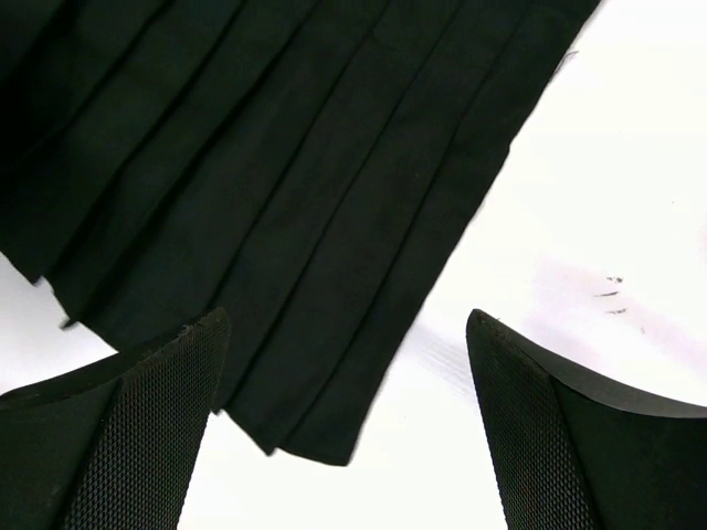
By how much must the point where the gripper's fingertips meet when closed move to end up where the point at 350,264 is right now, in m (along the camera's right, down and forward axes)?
(-0.003, -0.017, 0.155)

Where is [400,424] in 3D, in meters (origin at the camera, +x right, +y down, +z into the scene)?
(0.028, 0.121, 0.322)

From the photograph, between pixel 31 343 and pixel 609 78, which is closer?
pixel 609 78

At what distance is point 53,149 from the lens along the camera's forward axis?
312 mm

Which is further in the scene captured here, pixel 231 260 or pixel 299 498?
pixel 299 498

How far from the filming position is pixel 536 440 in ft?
0.292

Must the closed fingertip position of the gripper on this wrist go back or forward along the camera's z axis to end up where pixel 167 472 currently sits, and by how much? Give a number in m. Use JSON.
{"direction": "back", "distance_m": 0.046}

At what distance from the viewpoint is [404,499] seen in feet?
1.071

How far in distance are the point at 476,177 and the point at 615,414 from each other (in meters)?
0.254

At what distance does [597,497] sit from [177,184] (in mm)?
303

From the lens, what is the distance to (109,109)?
0.304m

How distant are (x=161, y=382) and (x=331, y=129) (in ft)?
0.762

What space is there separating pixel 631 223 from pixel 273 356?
26.7 centimetres

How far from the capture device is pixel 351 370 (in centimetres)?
31.2

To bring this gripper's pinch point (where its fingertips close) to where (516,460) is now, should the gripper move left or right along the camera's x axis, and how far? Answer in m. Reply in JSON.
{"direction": "right", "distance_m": 0.041}

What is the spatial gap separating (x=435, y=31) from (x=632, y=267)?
212mm

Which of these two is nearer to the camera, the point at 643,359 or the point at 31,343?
the point at 643,359

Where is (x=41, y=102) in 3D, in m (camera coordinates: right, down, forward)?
(-0.233, -0.115, 0.310)

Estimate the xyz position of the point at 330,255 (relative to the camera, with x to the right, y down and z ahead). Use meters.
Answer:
(-0.023, -0.004, 0.304)

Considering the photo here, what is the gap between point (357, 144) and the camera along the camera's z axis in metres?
0.298

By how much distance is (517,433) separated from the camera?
99mm

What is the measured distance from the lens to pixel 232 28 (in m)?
0.298

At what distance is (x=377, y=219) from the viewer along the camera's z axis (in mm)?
301

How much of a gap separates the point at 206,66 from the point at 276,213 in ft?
0.372

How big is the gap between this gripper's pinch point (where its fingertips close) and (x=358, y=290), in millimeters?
156
